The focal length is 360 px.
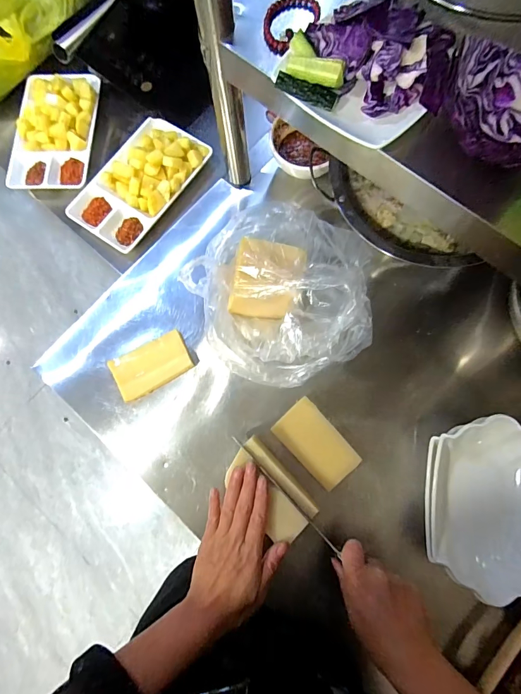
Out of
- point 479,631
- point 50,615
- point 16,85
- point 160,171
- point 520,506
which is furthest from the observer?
point 50,615

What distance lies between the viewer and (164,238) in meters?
0.554

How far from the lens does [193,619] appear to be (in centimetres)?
35.3

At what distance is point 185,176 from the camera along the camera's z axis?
0.598m

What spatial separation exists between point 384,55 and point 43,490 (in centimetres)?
136.1

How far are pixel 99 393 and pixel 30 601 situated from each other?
3.397 ft

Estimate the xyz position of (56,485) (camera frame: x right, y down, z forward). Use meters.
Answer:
(-0.657, 0.445, 1.163)

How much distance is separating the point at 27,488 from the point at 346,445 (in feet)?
3.748

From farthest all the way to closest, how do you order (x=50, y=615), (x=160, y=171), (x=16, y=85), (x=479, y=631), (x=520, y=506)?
(x=50, y=615), (x=16, y=85), (x=160, y=171), (x=479, y=631), (x=520, y=506)

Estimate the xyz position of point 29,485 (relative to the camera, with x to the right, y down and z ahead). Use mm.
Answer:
(-738, 443, 1153)

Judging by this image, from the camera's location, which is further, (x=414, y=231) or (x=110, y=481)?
(x=110, y=481)

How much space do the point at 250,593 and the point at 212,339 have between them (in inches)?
11.65

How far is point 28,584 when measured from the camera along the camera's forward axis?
1090mm

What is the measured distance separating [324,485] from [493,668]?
0.814ft

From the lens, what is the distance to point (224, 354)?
48.8 cm

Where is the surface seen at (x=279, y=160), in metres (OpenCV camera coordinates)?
(0.029, -0.279, 0.540)

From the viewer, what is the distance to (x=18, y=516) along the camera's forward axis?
3.704ft

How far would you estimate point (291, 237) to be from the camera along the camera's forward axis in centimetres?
50.4

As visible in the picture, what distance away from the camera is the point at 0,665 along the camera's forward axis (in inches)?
41.54

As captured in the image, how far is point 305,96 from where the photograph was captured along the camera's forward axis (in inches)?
12.62

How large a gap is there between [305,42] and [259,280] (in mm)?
222

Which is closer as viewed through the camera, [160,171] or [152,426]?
[160,171]

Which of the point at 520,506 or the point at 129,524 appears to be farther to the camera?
the point at 129,524
